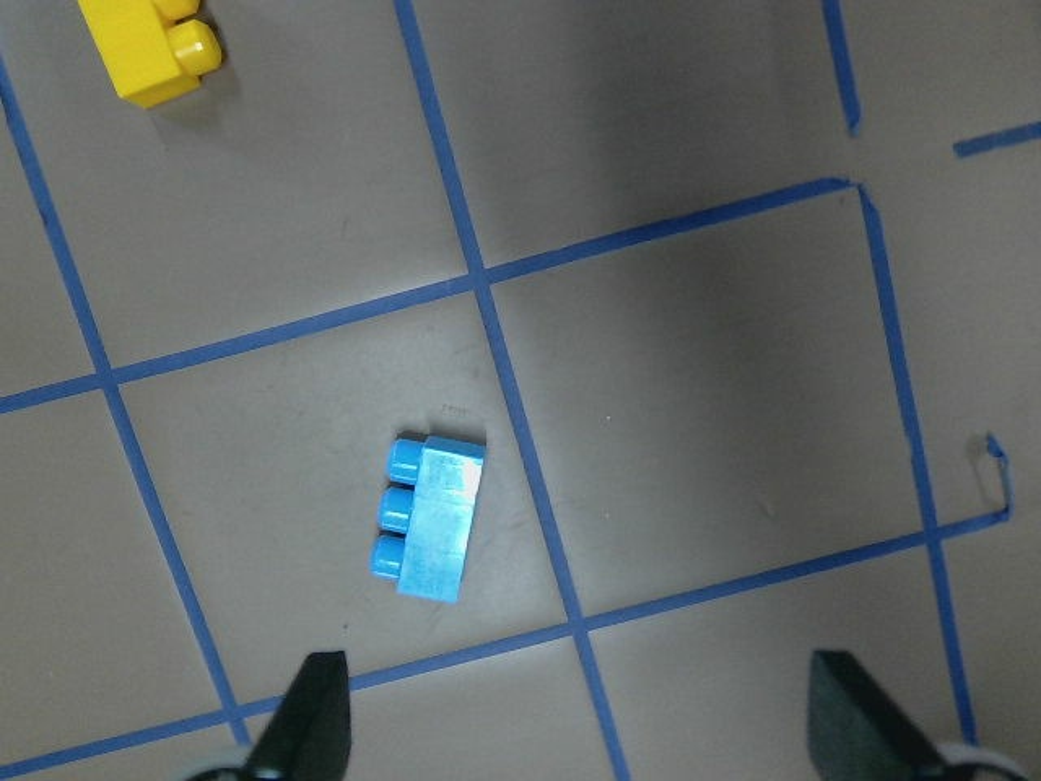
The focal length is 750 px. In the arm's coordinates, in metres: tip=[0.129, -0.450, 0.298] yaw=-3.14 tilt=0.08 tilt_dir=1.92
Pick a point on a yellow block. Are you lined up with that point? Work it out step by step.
Yellow block: pixel (156, 56)
Going straight down, the gripper lands at: (531, 395)
Offset right in the picture ≈ -0.197 m
Offset up in the picture ≈ 0.189 m
Picture right, in the arm's axes = (cos(yaw), sin(yaw)) = (cos(-3.14), sin(-3.14)) = (-1.000, -0.002)
Picture up, in the arm's axes = (-sin(yaw), cos(yaw)) = (0.002, -1.000)
Move = offset right × picture right + offset up × picture up = -0.197 × (-1.000, -0.002) + 0.189 × (0.002, -1.000) = (0.197, -0.189) m
Goal = tip + move = (0.129, -0.450) + (0.197, -0.189) = (0.326, -0.639) m
Distance to move = √(0.197² + (-0.189)²) = 0.273 m
Lined up (within 0.02 m)? 0.273 ≥ 0.02, so no
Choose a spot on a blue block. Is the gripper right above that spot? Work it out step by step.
Blue block: pixel (428, 516)
Going straight down, the gripper lands at: (531, 395)
Offset right in the picture ≈ -0.062 m
Offset up in the picture ≈ -0.069 m
Picture right, in the arm's axes = (cos(yaw), sin(yaw)) = (cos(-3.14), sin(-3.14)) = (-1.000, -0.002)
Picture up, in the arm's axes = (-sin(yaw), cos(yaw)) = (0.002, -1.000)
Move = offset right × picture right + offset up × picture up = -0.062 × (-1.000, -0.002) + (-0.069) × (0.002, -1.000) = (0.062, 0.069) m
Goal = tip + move = (0.129, -0.450) + (0.062, 0.069) = (0.191, -0.381) m
Distance to move = √(0.062² + 0.069²) = 0.093 m
Lined up (within 0.02 m)? 0.093 ≥ 0.02, so no
